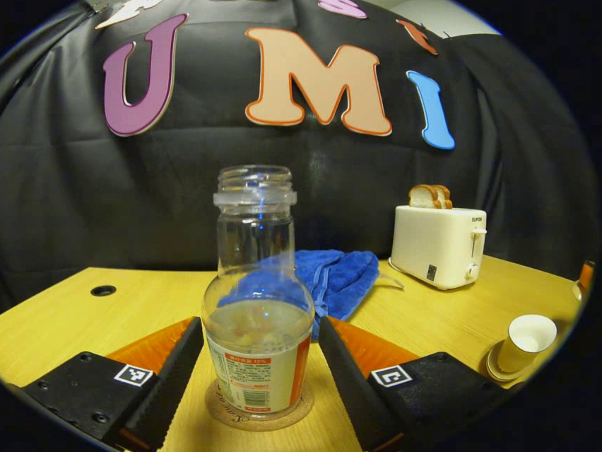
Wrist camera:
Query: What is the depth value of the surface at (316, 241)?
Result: Roughly 0.479 m.
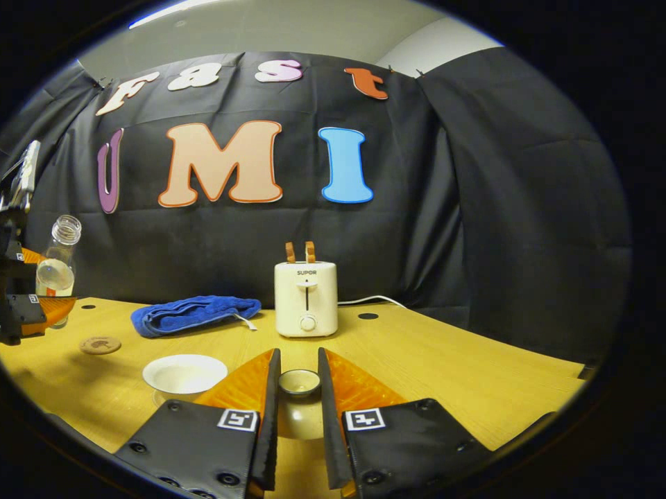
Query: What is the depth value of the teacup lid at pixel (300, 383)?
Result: Roughly 0.106 m.
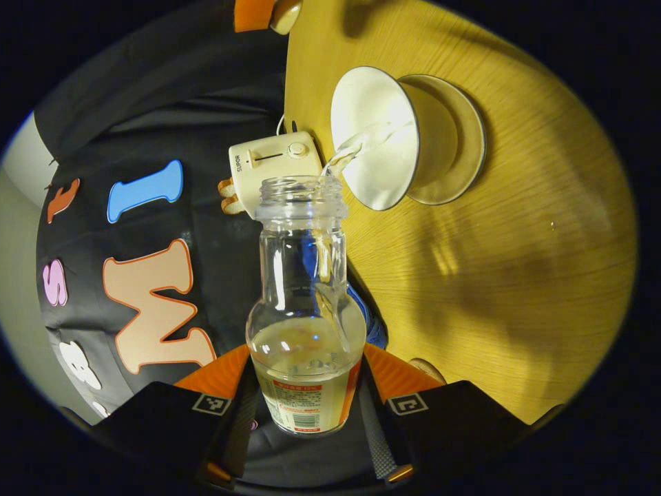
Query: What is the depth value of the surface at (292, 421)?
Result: Roughly 0.086 m.
